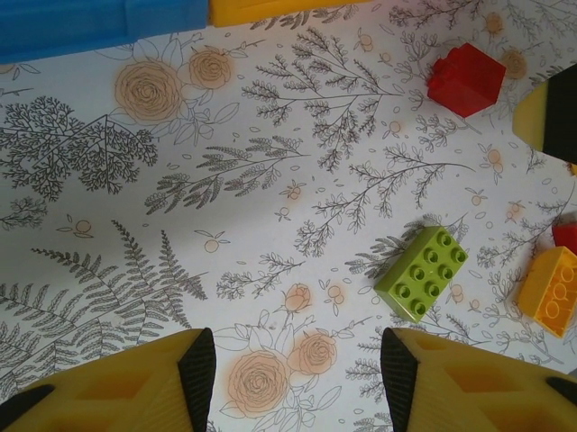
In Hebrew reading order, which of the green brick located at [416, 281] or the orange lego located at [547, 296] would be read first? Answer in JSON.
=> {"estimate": "the orange lego"}
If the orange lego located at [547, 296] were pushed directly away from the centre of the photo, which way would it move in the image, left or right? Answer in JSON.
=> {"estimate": "right"}
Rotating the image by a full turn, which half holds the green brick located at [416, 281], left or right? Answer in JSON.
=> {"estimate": "right"}
